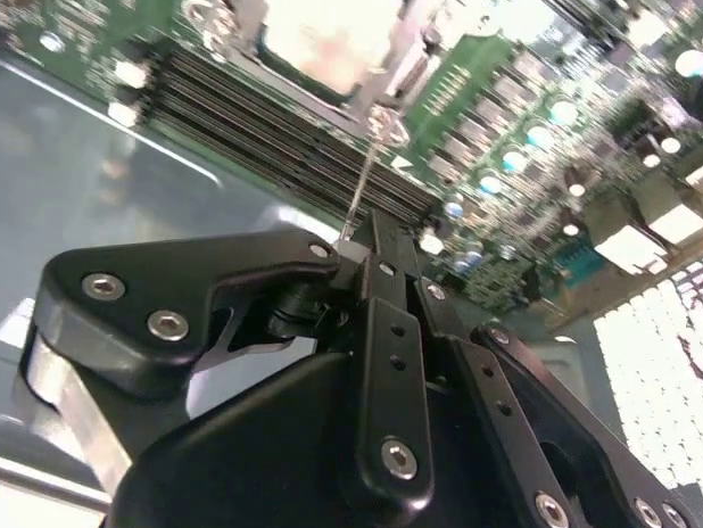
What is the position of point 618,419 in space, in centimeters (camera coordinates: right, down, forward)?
(10.4, 6.0, 17.4)

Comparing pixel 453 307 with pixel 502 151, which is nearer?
pixel 453 307

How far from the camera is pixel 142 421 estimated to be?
0.066 m

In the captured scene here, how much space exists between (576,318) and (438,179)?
9.5 centimetres

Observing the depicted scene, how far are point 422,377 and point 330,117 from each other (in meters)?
0.143

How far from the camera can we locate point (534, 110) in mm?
181

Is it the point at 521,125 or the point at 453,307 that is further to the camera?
the point at 521,125

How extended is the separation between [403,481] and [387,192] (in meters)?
0.170

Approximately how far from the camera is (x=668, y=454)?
152 millimetres

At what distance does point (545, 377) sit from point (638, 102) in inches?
5.06

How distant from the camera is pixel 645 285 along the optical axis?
0.190 meters

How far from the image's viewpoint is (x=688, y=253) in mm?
178

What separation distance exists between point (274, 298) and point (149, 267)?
0.032 metres

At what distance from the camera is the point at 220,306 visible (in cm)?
8.7

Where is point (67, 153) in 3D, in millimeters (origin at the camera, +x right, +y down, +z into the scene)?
(-119, -47, 187)

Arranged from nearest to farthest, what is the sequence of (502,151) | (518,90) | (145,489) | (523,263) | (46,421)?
(145,489) → (46,421) → (518,90) → (502,151) → (523,263)

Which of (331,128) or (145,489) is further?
(331,128)

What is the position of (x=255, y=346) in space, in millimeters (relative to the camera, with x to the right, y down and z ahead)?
(-22, 19, 105)

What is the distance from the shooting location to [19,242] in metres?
0.158

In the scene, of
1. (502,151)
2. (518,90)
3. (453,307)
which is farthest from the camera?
(502,151)

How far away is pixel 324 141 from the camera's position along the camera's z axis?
0.672ft

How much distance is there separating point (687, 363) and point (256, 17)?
202mm

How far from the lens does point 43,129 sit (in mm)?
187
